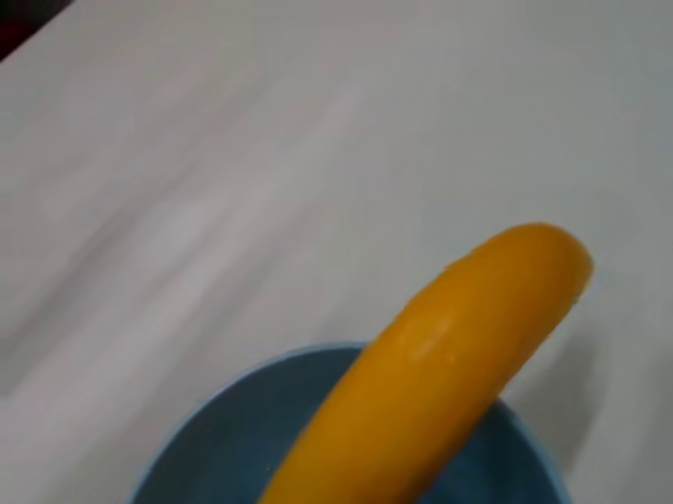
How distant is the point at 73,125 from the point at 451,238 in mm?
314
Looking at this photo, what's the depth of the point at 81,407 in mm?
326
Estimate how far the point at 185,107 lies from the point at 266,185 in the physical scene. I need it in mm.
117
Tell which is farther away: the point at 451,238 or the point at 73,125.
point at 73,125
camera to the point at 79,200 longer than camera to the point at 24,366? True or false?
True.
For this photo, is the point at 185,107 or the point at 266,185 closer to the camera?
point at 266,185
